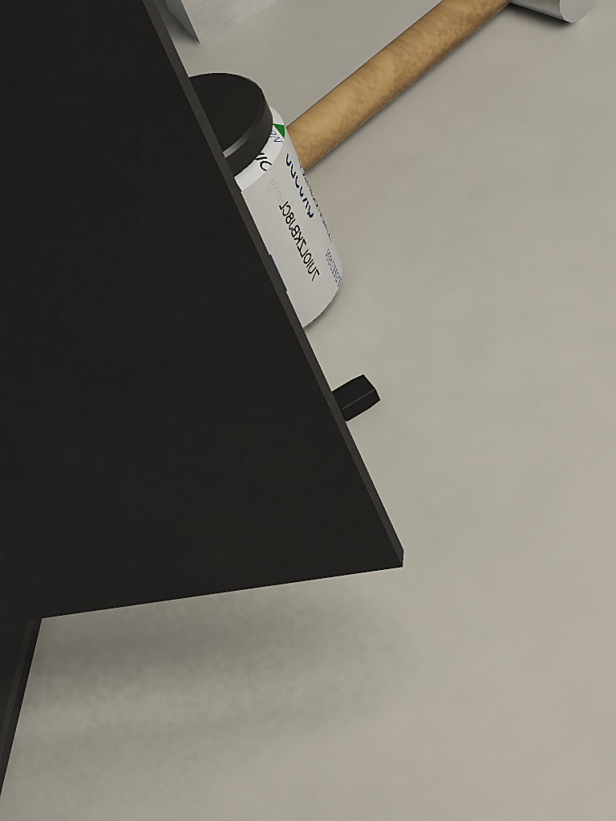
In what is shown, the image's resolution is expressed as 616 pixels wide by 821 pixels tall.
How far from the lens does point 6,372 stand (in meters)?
0.633

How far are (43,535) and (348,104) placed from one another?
0.391 meters

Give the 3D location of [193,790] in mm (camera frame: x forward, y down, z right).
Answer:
(742, 152, -46)

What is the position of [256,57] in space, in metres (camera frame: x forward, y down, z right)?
(1.104, -0.211, -0.031)

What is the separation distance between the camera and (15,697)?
0.797 metres

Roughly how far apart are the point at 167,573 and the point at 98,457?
67 mm

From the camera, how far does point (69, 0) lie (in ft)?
1.711

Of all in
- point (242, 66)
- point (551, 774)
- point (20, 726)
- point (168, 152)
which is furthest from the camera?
point (242, 66)

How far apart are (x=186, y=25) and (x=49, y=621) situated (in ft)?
1.500

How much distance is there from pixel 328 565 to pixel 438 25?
430 millimetres

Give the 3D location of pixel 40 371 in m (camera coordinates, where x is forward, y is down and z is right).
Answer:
(0.631, -0.013, -0.091)

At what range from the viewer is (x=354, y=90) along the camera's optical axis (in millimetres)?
1003

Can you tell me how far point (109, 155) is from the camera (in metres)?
0.561

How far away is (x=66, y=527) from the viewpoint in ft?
2.266

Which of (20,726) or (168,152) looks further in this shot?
(20,726)

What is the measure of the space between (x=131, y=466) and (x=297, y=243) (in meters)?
0.250

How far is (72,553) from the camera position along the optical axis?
27.62 inches

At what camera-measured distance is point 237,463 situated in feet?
2.153

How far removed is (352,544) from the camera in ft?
2.242

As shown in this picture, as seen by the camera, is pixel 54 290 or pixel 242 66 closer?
pixel 54 290

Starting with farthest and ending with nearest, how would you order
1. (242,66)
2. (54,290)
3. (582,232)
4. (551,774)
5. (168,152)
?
(242,66) → (582,232) → (551,774) → (54,290) → (168,152)

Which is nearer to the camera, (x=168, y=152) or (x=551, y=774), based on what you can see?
(x=168, y=152)

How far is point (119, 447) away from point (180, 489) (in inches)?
1.13
